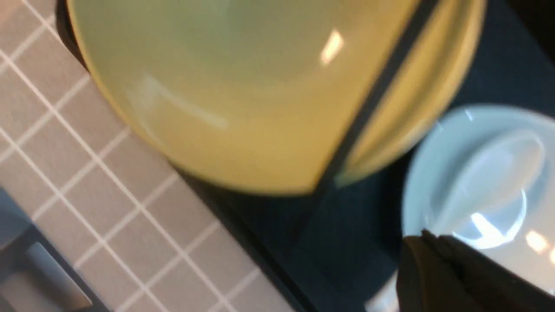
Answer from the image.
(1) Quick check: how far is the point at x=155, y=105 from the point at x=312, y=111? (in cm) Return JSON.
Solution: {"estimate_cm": 10}
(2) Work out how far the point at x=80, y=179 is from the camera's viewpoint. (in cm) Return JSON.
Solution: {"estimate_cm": 30}
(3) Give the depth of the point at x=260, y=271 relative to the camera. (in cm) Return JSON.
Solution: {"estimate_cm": 30}
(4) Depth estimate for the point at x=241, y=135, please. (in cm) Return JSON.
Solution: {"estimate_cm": 25}
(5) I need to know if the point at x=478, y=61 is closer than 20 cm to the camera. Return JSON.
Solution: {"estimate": false}
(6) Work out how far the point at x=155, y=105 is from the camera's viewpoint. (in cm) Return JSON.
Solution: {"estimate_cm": 25}
